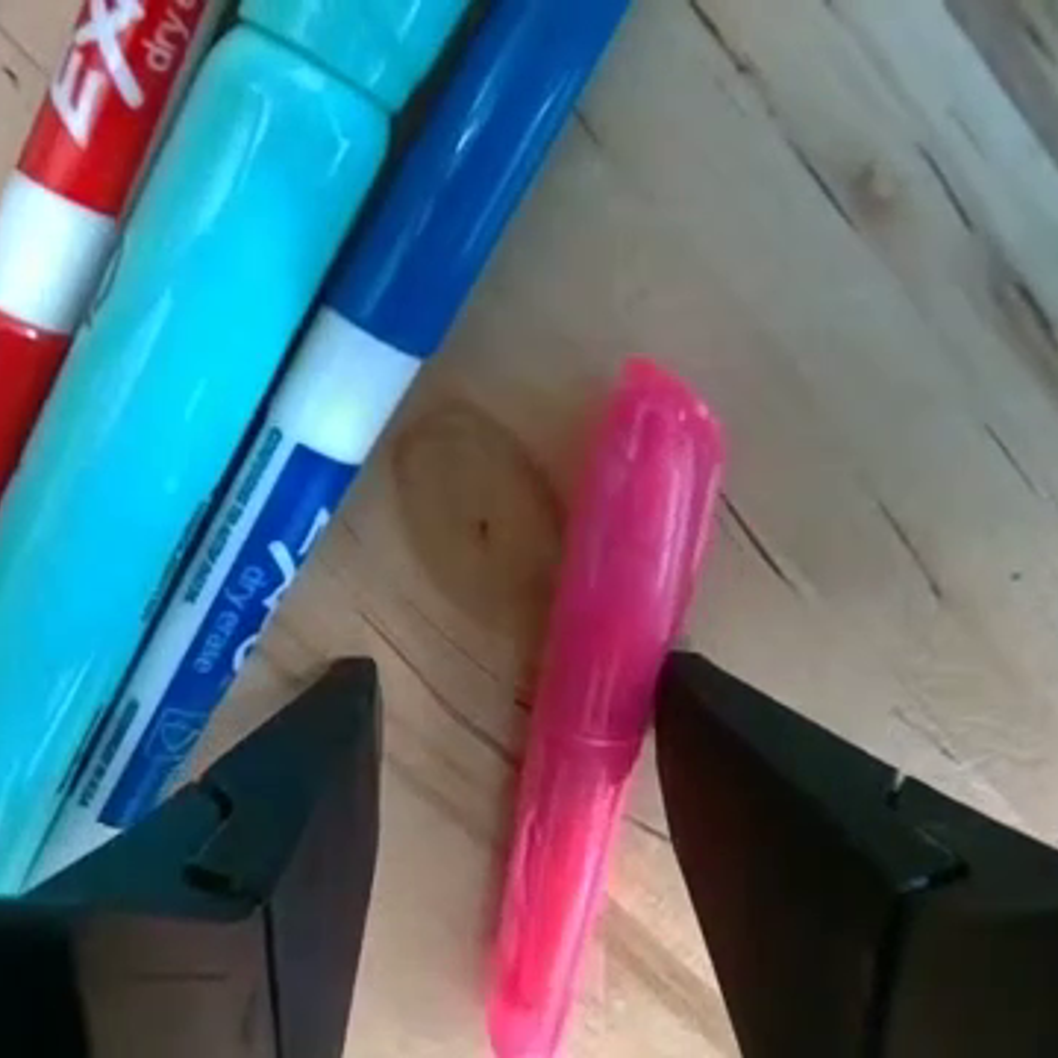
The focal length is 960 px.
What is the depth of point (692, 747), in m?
0.091
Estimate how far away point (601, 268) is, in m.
0.088
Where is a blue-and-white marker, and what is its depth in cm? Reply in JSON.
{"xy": [362, 439], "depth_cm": 8.9}
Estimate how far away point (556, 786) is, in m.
0.102
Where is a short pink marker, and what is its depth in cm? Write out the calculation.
Location: (598, 692)
Edge pixels: (534, 699), (649, 724)
Apparent size = sqrt((649 - 534)**2 + (724 - 699)**2) = 118 px
Actual size ~ 1.2 cm
Distance from the camera = focal length * actual size / apparent size = 960 * 1.2 / 118 = 9.8 cm
